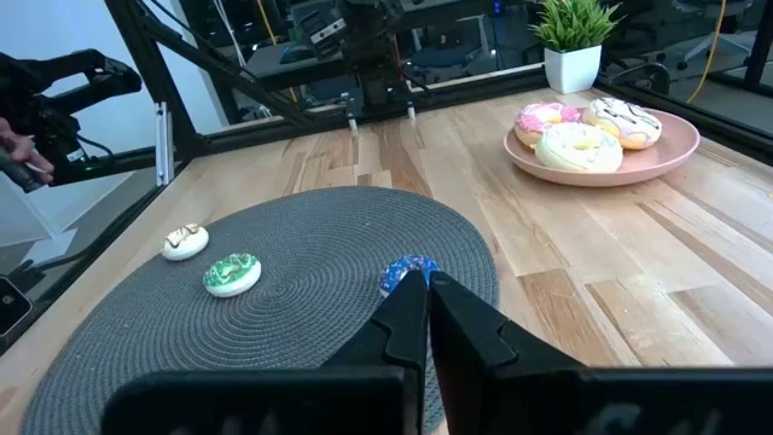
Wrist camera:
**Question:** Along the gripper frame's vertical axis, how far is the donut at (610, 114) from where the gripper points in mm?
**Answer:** 12 mm up.

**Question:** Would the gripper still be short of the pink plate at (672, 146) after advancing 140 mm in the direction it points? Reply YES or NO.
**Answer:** YES.

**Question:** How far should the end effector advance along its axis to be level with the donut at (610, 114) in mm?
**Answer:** 350 mm.

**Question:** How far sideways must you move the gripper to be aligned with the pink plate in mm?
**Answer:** 287 mm right.

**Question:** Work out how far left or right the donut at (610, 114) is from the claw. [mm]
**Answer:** 230 mm right.

